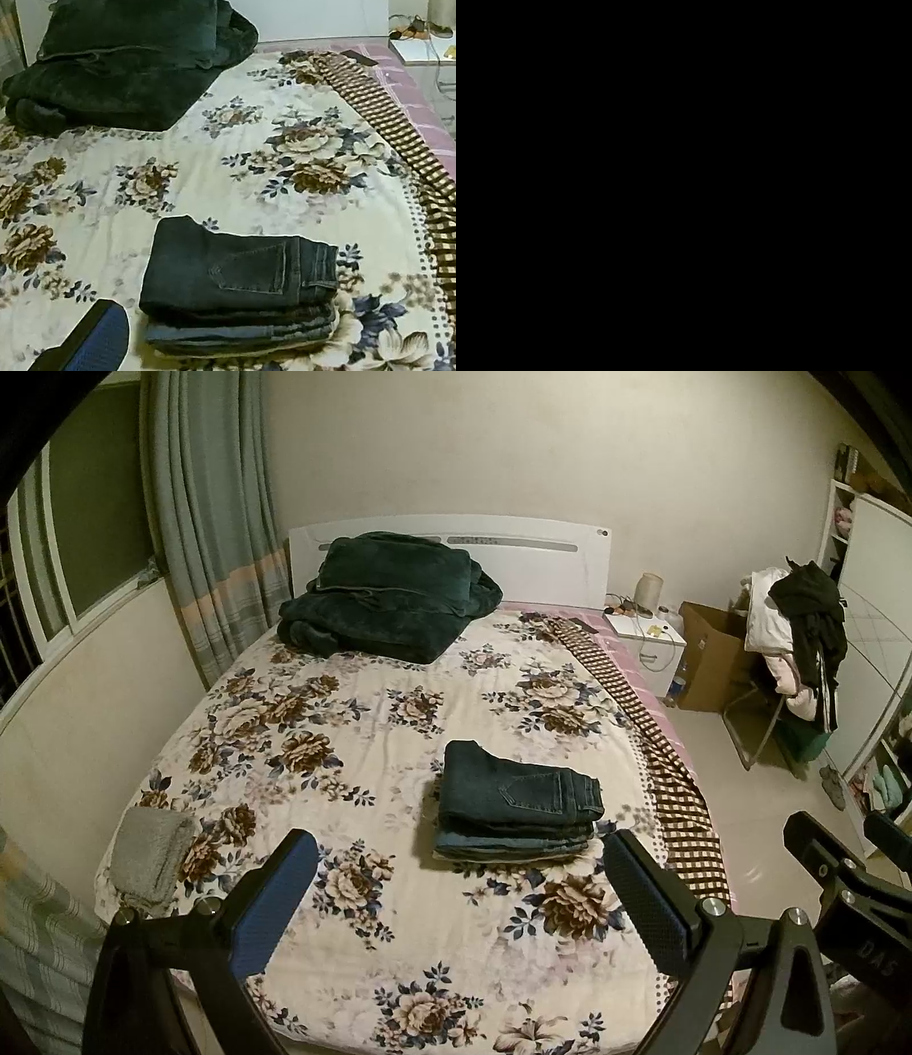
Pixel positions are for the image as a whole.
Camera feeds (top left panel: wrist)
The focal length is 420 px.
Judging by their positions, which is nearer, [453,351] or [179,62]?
[453,351]

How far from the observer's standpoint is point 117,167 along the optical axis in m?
1.194

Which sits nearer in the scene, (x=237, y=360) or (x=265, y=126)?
(x=237, y=360)

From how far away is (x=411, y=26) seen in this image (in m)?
1.782

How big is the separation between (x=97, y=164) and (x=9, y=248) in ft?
1.205

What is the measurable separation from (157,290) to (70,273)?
1.168 ft

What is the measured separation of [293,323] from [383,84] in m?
1.043

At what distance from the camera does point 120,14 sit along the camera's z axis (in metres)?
1.476

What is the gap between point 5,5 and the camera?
1.762 m

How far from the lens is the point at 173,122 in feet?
4.368

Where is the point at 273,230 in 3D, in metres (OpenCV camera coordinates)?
(0.100, 0.100, 0.922)

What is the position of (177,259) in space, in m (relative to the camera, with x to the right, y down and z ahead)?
(-0.088, 0.127, 0.718)

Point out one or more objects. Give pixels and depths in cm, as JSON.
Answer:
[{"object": "nightstand", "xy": [443, 81], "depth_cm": 160.3}]

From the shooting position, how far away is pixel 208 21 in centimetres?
156.5

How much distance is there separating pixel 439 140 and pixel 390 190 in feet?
0.939

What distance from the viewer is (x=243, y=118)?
130.9 cm

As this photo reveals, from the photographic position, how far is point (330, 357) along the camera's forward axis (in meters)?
0.666

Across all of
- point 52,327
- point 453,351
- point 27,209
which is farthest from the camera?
point 27,209
